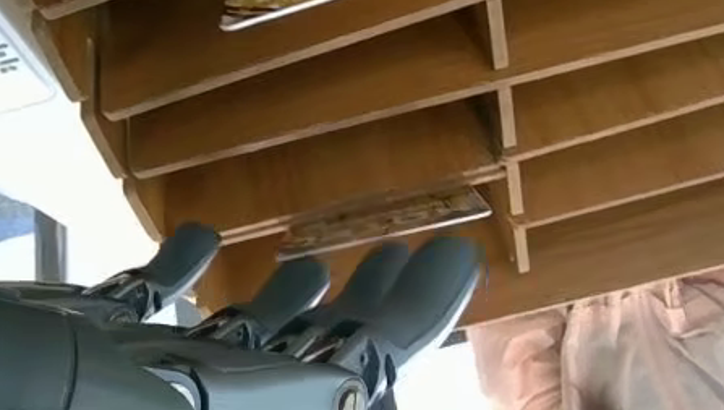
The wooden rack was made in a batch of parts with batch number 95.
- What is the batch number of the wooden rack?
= Batch number 95
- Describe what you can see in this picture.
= A dark grey robotic hand with several fingers reaches in from the lower left towards a brown wooden rack divided into slots. Thin, flat items with a gold and brown pattern sit in the rack, one just beyond the fingertips and another at the top edge of the view. Pale, crinkled fabric or plastic is at the lower right, and the background on the left is very bright.
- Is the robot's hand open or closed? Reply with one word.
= Open
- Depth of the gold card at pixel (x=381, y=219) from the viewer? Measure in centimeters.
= 19
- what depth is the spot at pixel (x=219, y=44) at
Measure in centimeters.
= 16
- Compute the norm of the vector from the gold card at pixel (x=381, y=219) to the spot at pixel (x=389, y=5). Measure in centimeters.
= 6
